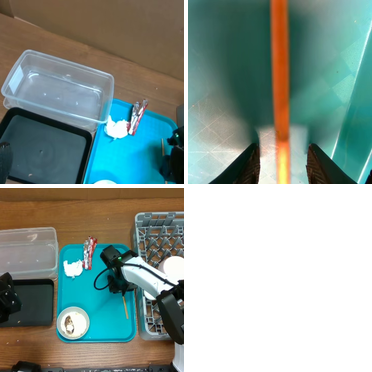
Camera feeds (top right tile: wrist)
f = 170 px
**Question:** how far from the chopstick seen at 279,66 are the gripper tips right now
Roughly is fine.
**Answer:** Approx. 5cm.

